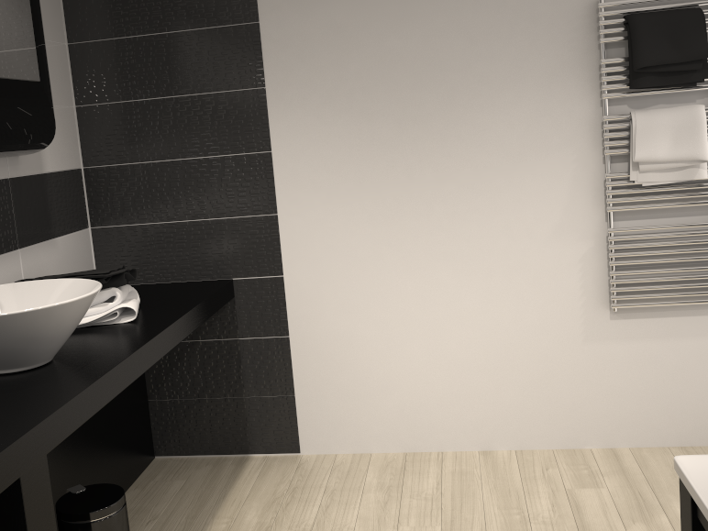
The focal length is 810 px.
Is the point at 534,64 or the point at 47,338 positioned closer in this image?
the point at 47,338

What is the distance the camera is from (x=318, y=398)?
374cm

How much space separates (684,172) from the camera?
10.9 ft

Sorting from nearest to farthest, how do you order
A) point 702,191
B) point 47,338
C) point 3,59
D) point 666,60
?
point 47,338 < point 3,59 < point 666,60 < point 702,191

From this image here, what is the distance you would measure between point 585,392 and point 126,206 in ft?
7.24

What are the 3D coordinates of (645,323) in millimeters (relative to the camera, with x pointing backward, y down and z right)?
(-3515, 243, 1229)

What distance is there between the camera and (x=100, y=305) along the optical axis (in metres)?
2.95

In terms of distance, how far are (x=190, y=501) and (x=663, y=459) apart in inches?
77.9

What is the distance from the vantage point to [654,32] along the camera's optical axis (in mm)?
3194

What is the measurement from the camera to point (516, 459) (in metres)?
3.58

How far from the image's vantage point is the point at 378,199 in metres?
3.55

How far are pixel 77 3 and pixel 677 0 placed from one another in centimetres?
254

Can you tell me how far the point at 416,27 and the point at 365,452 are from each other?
1.90m

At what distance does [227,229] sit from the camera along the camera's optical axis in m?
3.64

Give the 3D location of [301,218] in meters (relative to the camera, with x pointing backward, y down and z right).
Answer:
(-3.60, -0.21, -0.24)

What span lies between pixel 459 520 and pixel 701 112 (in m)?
1.85

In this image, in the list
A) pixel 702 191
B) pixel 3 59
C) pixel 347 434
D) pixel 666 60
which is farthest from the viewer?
pixel 347 434

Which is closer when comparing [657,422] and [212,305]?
[212,305]

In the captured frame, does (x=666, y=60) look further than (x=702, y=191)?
No

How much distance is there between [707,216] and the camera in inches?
134

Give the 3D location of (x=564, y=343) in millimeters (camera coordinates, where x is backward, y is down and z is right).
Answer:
(-3569, 334, 905)

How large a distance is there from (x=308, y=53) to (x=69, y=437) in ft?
6.05

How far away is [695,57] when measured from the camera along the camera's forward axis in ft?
10.4
